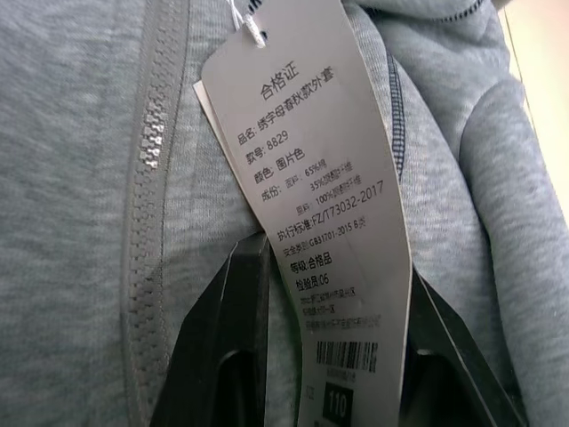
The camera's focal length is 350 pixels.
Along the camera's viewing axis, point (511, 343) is 105 mm out.
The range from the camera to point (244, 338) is 61 mm.
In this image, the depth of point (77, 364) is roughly 71 mm.
